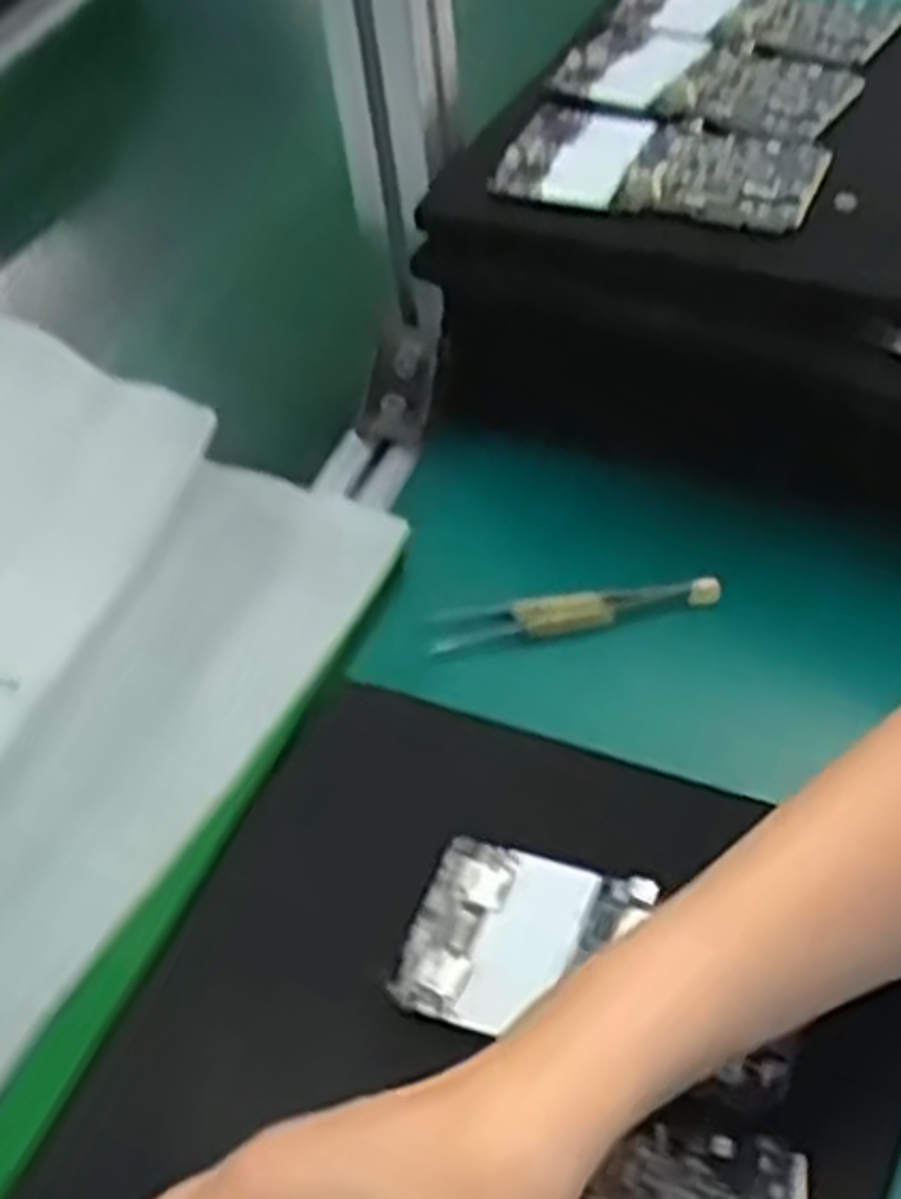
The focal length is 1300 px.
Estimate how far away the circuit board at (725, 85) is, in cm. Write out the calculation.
Opposite edges: (563, 57), (847, 109)
Real size parallel to the image plane ≈ 13.1 cm
Size in pixels = √((847 - 563)² + (109 - 57)²) = 289 px
Depth = focal length · real size / size in pixels = 1300 · 13.1 / 289 = 58.9 cm
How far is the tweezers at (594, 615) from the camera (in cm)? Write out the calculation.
Opposite edges: (433, 635), (724, 592)
Real size parallel to the image plane ≈ 12.6 cm
Size in pixels = √((724 - 433)² + (635 - 592)²) = 294 px
Depth = focal length · real size / size in pixels = 1300 · 12.6 / 294 = 55.7 cm
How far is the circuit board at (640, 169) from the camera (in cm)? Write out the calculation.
Opposite edges: (506, 146), (818, 193)
Real size parallel to the image plane ≈ 13.2 cm
Size in pixels = √((818 - 506)² + (193 - 146)²) = 316 px
Depth = focal length · real size / size in pixels = 1300 · 13.2 / 316 = 54.3 cm
